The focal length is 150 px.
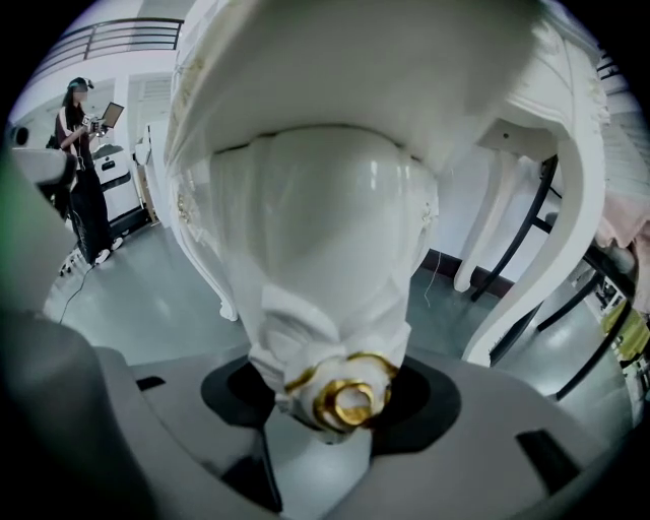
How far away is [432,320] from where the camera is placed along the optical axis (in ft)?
1.56

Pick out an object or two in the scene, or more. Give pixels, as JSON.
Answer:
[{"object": "gold scroll ornament", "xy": [347, 395]}, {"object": "table leg", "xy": [559, 254]}]

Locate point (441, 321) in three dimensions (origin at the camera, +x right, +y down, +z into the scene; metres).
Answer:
(0.423, 0.214, 0.471)

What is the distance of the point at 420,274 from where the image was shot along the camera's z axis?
24.79 inches

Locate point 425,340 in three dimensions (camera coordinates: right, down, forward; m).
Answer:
(0.322, 0.253, 0.423)

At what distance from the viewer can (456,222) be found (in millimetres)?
507

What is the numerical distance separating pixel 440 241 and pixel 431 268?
14.4cm

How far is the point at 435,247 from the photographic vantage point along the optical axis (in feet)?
1.99

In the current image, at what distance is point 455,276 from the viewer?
570 millimetres

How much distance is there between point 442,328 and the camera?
1.480 ft

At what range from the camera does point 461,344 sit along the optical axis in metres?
0.40

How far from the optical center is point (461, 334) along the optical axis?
1.404 feet
